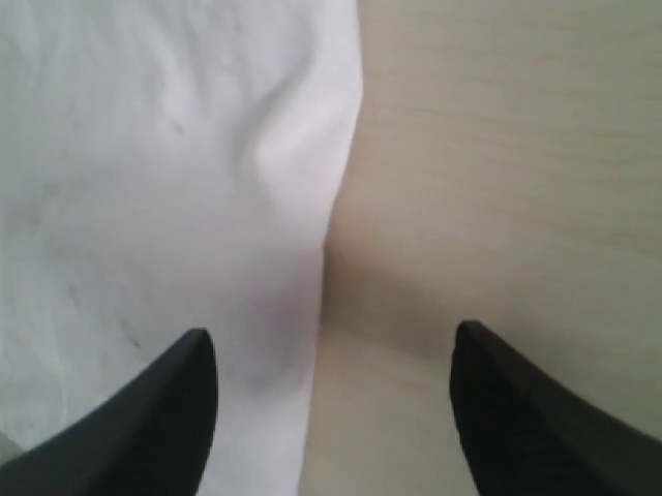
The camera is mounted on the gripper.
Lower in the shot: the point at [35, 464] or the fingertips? The point at [35, 464] is lower in the shot.
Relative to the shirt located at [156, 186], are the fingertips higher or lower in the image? In the image, the fingertips appear lower than the shirt located at [156, 186].
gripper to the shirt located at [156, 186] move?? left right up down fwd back 2.5 in to the left, 0.8 in up and 3.2 in forward to get there.
